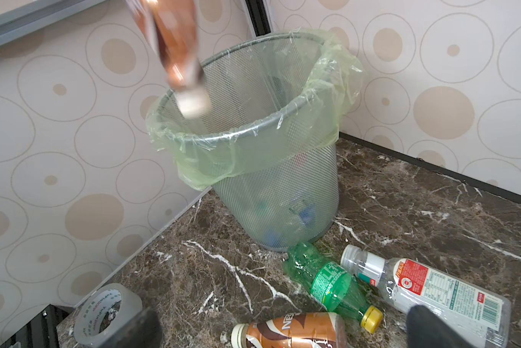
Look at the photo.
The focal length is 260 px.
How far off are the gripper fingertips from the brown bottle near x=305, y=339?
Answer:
Measured at the fingertips, my distance to the brown bottle near x=305, y=339 is 27.4 centimeters.
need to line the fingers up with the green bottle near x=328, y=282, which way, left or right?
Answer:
To reach the green bottle near x=328, y=282, the hand has to go right.
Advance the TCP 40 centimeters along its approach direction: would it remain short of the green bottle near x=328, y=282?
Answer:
No.
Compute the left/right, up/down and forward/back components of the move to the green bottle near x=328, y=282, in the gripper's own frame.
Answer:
Measured from the fingertips in the end effector's frame, the green bottle near x=328, y=282 lies 6.4 centimeters to the right, 20.4 centimeters down and 20.2 centimeters forward.
